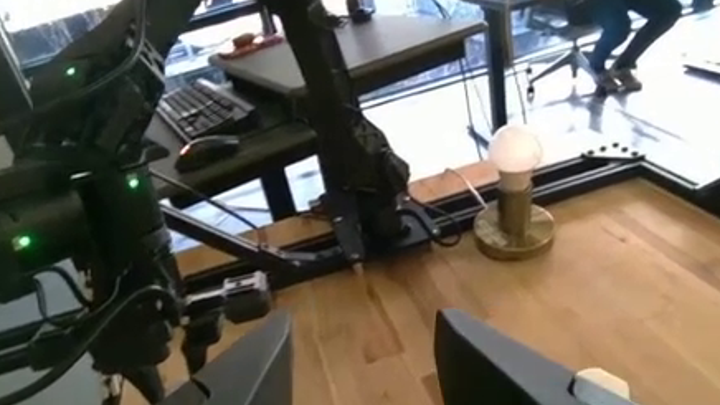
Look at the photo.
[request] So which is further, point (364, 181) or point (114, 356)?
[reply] point (364, 181)
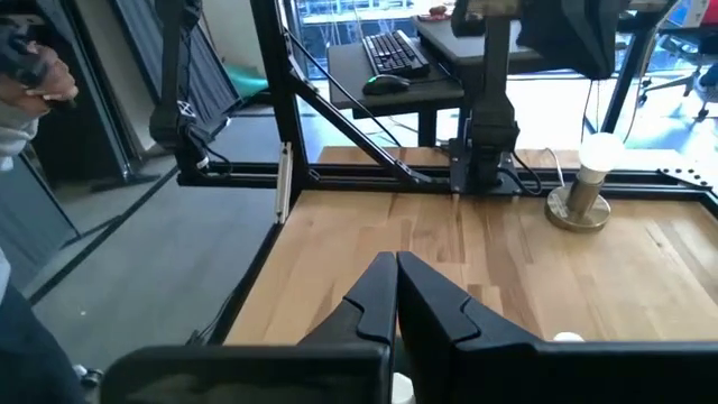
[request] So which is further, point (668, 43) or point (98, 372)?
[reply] point (668, 43)
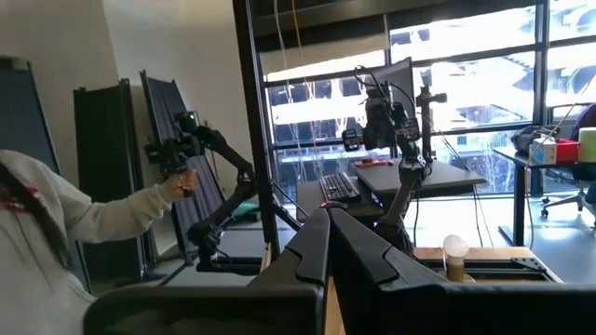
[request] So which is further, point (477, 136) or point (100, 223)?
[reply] point (477, 136)
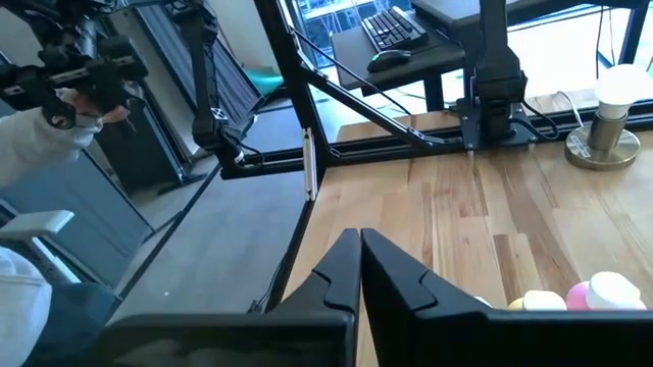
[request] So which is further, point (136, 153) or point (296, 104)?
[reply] point (136, 153)
